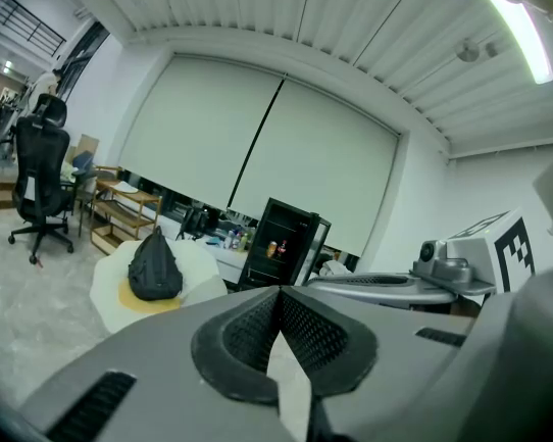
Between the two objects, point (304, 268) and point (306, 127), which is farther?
point (306, 127)

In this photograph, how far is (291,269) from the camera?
1178mm

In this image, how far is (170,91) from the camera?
4.425 ft

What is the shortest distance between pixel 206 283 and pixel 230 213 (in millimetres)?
1107

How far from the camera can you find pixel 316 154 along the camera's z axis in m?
1.58

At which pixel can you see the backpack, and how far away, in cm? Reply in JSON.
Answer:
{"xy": [153, 267], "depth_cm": 77.5}

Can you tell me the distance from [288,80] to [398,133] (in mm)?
1614

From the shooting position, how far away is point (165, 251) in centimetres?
88.9

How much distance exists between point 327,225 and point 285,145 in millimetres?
953

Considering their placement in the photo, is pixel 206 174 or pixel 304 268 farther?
pixel 206 174

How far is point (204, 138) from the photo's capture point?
1.48m

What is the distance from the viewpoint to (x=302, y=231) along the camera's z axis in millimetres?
1163

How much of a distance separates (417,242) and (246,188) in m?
2.27

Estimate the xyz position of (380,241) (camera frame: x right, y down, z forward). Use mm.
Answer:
(1190, 251, 1580)

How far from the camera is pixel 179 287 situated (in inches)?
33.36

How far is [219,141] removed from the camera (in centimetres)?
149.7

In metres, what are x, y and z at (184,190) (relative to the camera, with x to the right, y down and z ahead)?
(-1.025, -0.328, 1.544)
